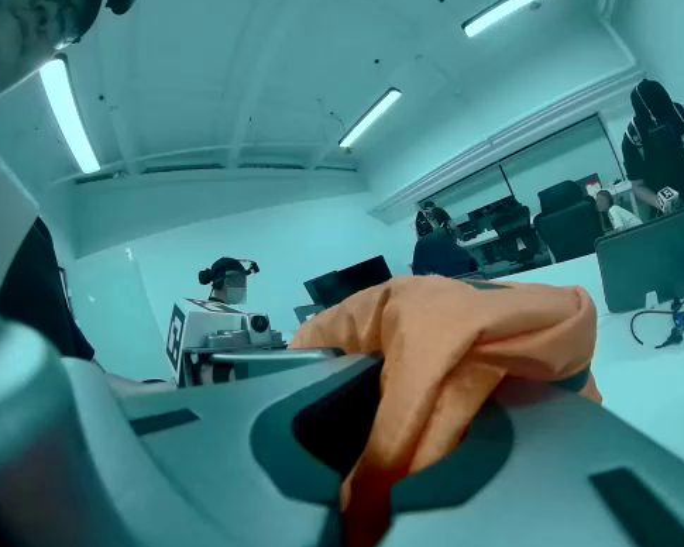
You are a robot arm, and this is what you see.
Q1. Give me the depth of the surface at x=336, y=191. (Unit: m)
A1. 3.773

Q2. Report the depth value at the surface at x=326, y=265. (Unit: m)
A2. 3.244

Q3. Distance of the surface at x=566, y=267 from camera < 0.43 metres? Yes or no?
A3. No.

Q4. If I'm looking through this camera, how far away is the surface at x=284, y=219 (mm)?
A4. 3167

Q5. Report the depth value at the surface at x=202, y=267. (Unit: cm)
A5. 249.0

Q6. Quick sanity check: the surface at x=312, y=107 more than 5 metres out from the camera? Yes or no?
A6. No.

